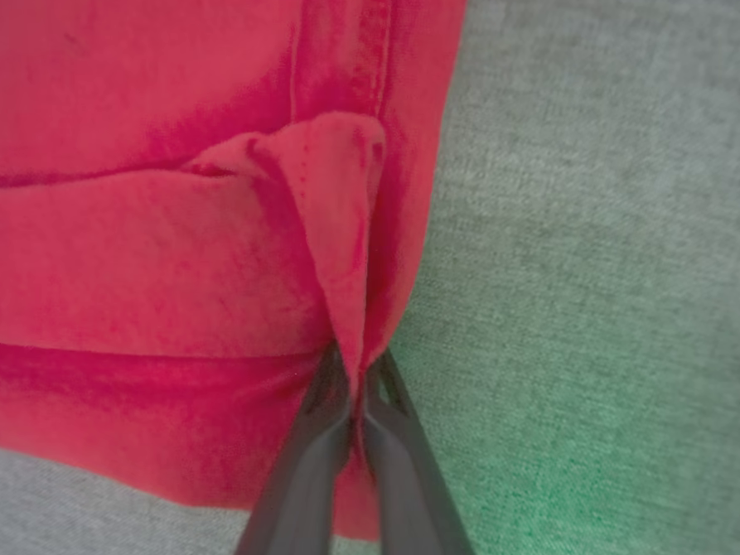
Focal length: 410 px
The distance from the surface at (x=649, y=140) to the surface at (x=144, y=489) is 13.5cm.
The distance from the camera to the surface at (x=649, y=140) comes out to 8.0cm.
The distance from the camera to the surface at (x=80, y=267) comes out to 8.8cm.
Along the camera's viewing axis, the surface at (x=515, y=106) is 8.1cm out.
